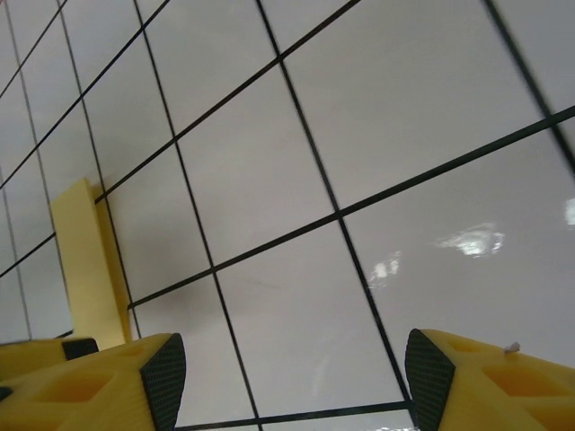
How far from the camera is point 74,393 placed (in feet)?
0.227

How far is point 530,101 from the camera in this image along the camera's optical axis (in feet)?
0.473

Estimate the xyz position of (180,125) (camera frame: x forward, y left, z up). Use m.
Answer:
(0.257, 0.078, 0.068)

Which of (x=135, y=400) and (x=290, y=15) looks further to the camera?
(x=290, y=15)

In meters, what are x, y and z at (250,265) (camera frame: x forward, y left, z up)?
(0.224, 0.023, -0.029)

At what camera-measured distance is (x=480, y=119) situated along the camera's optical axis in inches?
6.07

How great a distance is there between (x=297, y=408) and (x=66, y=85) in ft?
1.166

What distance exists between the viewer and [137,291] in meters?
0.287

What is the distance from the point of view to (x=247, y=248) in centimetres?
22.5

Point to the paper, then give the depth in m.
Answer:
(85, 260), 0.328 m

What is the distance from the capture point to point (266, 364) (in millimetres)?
219

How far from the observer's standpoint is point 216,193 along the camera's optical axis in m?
0.239

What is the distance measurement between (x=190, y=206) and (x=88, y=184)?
0.136 metres

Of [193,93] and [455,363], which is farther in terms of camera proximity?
[193,93]

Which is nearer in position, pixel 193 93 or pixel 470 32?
pixel 470 32

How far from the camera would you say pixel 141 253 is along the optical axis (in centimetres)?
28.3

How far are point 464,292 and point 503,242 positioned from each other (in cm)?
2.7

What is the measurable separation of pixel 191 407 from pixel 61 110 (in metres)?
0.304
